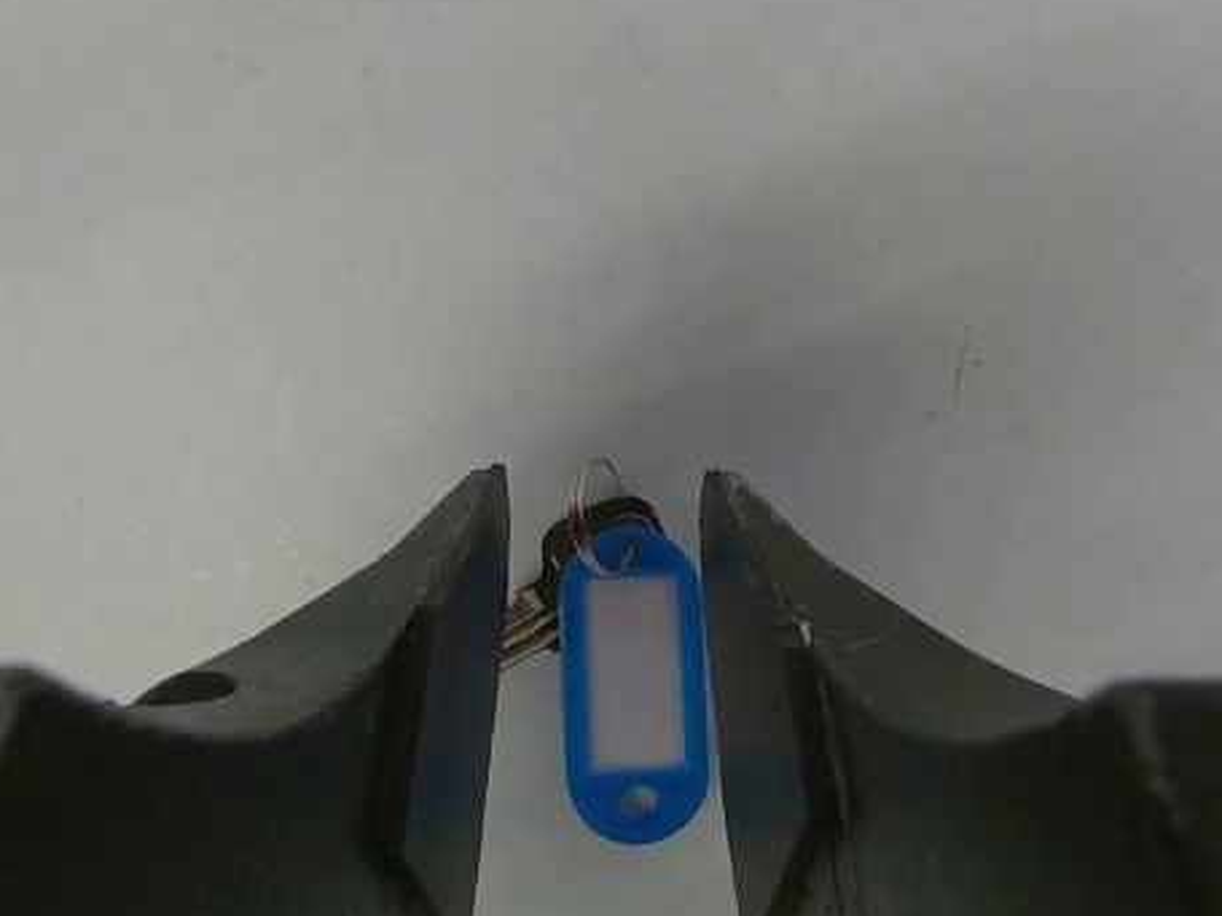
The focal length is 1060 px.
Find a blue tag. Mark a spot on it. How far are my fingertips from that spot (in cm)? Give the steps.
Where the fingertips would meet: at (602, 493), depth ≈ 14.9 cm
Blue tag: at (632, 624), depth ≈ 16.4 cm
Ahead = object depth − fingertip depth = 16.4 − 14.9 = 1.5 cm
Right of the fingertips ≈ 0.5 cm
Down from the fingertips ≈ 2.2 cm
Straight-line distance = √(ahead² + right² + down²) = √(1.5² + 0.5² + 2.2²) = 2.7 cm
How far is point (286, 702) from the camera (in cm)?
7.2
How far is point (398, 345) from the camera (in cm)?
16.7
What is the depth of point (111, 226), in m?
0.166
